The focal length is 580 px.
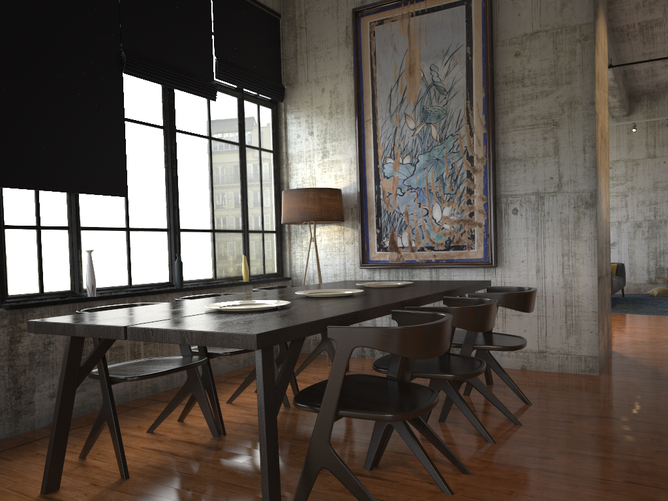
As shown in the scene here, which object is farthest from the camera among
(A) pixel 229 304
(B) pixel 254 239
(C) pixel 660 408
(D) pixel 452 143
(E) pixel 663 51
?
(E) pixel 663 51

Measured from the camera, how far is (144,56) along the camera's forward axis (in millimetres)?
5553

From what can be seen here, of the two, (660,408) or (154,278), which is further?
(154,278)

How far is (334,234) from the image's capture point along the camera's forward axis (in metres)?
7.28

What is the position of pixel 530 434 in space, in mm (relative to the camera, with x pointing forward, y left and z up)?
(4085, -1389, -1165)

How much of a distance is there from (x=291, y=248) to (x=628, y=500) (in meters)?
5.28

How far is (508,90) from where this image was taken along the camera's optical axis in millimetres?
6139

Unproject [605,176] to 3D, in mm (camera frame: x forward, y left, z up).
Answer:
(6546, -3068, 1049)

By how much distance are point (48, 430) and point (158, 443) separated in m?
1.05

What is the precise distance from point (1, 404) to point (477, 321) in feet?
11.6

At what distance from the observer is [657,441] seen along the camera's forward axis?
3.85 meters

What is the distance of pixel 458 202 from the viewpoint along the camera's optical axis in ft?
21.0

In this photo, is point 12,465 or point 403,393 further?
point 12,465

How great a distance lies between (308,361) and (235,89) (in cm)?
331

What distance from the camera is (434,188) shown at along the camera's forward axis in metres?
6.53

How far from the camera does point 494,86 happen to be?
6.21 metres

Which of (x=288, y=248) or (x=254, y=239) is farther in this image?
(x=288, y=248)

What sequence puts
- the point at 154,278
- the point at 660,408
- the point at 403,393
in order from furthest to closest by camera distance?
the point at 154,278
the point at 660,408
the point at 403,393

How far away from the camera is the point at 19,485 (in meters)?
3.43

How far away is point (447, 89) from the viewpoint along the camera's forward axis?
6.41 meters

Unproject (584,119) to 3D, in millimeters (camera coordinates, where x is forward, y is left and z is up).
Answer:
(5780, -2508, 1501)

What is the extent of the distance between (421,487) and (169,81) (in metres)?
4.55

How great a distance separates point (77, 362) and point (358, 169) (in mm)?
4340
